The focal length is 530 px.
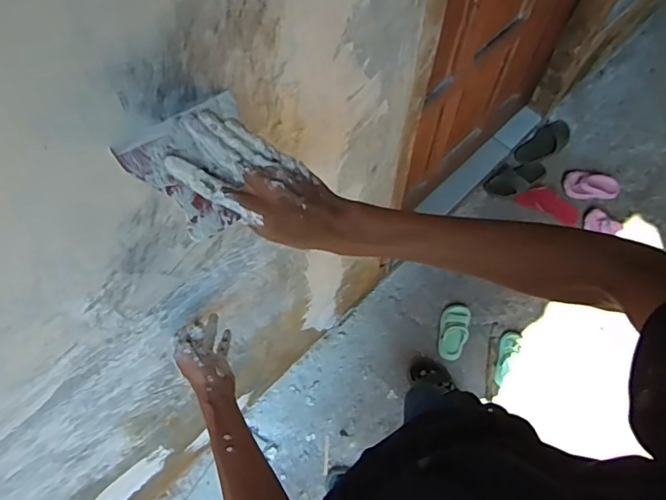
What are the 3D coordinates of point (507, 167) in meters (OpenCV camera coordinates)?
(0.599, -0.284, 1.807)

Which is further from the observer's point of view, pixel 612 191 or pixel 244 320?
pixel 612 191

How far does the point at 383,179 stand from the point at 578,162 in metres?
1.201

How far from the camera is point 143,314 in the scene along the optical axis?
663 millimetres

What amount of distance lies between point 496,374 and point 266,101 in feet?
4.322

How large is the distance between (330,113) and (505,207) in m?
1.296

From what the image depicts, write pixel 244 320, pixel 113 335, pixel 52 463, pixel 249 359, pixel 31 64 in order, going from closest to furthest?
pixel 31 64 < pixel 113 335 < pixel 52 463 < pixel 244 320 < pixel 249 359

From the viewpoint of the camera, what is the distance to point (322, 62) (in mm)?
569

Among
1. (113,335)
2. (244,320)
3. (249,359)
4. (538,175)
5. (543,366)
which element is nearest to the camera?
(113,335)

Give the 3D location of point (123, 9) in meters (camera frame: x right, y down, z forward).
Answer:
(-0.139, -0.159, 0.351)

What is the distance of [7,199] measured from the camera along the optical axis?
389 millimetres

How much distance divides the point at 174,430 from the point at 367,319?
69.0 cm

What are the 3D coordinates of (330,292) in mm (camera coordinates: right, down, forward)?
(-7, 105, 1286)

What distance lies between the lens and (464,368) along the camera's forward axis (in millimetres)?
1610

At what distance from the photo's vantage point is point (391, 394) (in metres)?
1.584

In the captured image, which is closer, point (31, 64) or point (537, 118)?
point (31, 64)

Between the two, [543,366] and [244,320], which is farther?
[543,366]

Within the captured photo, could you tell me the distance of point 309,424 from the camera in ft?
5.094

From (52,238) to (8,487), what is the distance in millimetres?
482

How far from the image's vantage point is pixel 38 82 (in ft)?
1.126

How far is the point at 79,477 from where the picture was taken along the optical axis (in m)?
0.895

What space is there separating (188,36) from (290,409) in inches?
51.76

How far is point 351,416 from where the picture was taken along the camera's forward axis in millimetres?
1573
